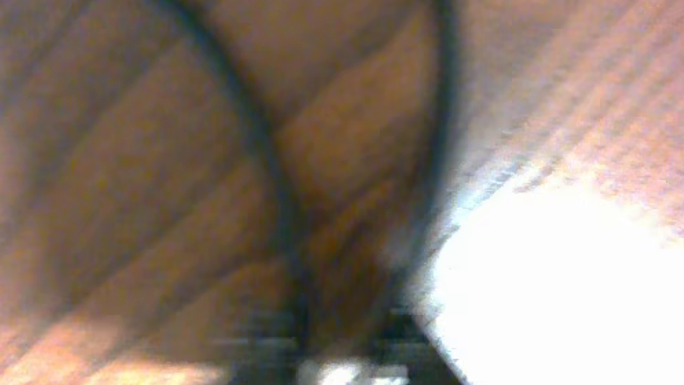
| viewer distance to the spot at column 337, row 85 | 8.5 cm |
| depth at the spot at column 453, row 59 | 8.3 cm |
| line length the spot at column 187, row 294 to the spot at column 337, row 85 | 5.5 cm |
| depth reading for the spot at column 293, row 369 | 9.7 cm |
| the spot at column 187, row 294 distance from lens | 9.7 cm |
| straight-line distance the spot at column 657, row 54 to the spot at column 293, row 369 | 9.5 cm |
| distance from camera to the spot at column 269, row 257 | 9.4 cm |
| the spot at column 578, row 140 distance to camera | 8.7 cm |
